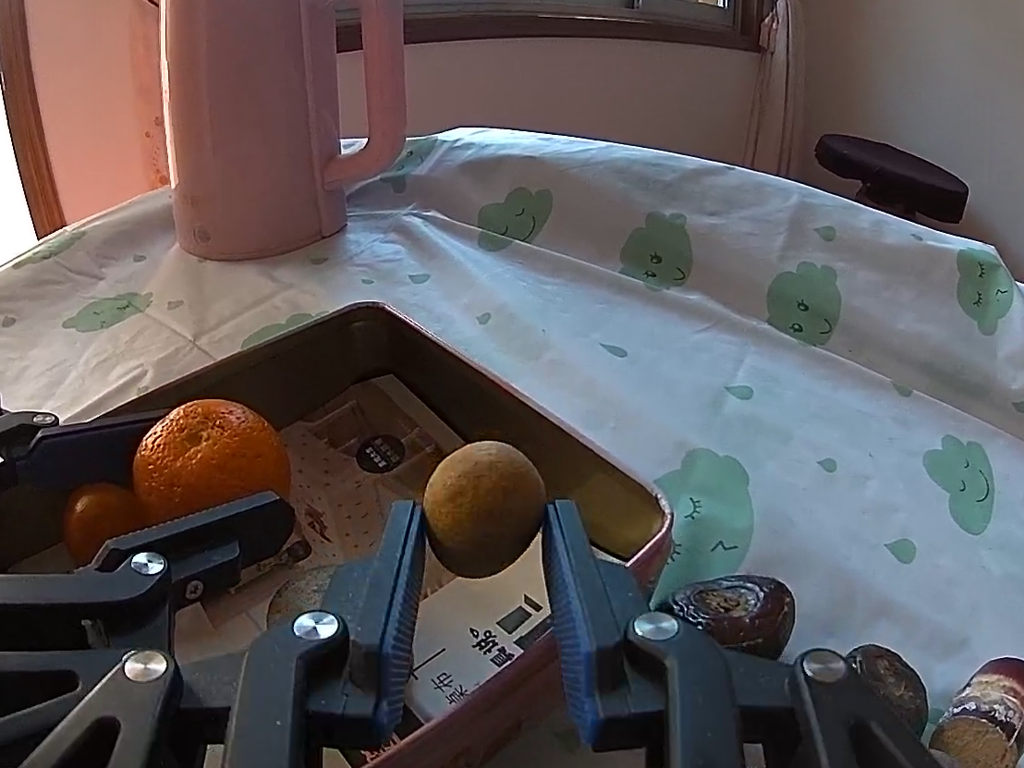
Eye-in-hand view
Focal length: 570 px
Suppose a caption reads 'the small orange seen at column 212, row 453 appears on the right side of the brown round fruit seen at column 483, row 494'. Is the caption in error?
yes
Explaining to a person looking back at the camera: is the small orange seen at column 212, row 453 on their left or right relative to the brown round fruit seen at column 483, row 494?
right
